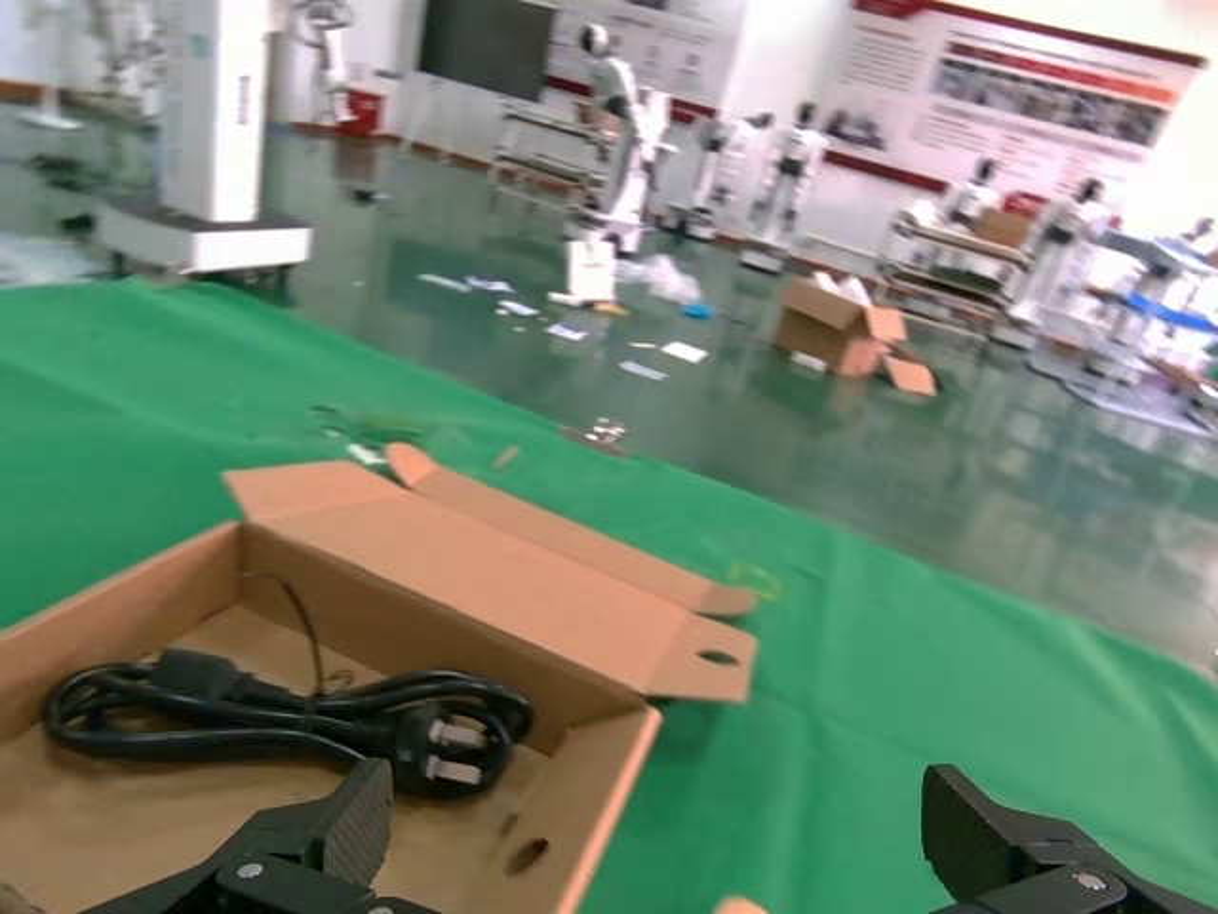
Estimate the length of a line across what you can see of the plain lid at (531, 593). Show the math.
Real span: about 32.0 cm
Endpoints: (241, 470), (749, 686)
Span in pixels = sqrt((749 - 241)^2 + (686 - 470)^2) = 552 px
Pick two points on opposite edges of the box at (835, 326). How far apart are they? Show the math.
Real span: about 60.3 cm
Endpoints: (783, 303), (885, 349)
Span in pixels = sqrt((885 - 783)^2 + (349 - 303)^2) = 112 px
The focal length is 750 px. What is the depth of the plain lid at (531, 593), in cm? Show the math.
Depth = focal length * real span / span in pixels = 750 * 32.0 / 552 = 43.5 cm
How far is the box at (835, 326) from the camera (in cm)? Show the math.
Depth = focal length * real span / span in pixels = 750 * 60.3 / 112 = 403.8 cm
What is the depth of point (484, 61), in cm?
569.3
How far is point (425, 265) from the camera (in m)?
3.885
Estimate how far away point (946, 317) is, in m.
5.409
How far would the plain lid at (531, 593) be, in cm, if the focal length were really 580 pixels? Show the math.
Depth = focal length * real span / span in pixels = 580 * 32.0 / 552 = 33.6 cm
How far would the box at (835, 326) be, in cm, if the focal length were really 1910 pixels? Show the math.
Depth = focal length * real span / span in pixels = 1910 * 60.3 / 112 = 1028.3 cm
